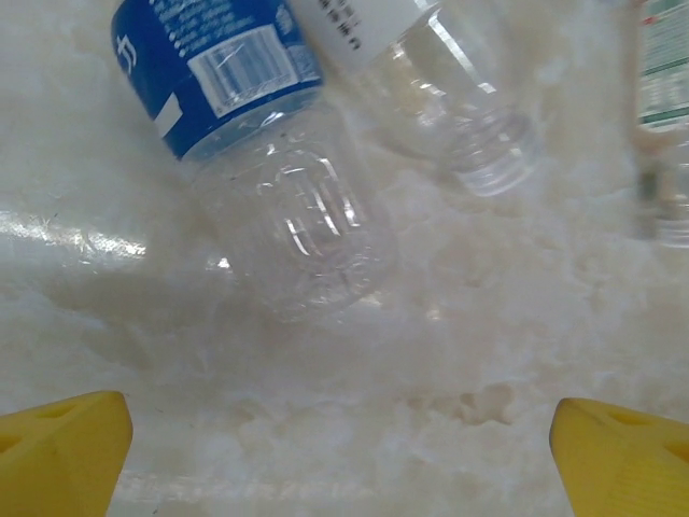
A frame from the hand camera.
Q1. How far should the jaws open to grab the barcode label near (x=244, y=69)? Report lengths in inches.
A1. 0.7

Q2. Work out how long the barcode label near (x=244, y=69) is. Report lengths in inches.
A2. 1.2

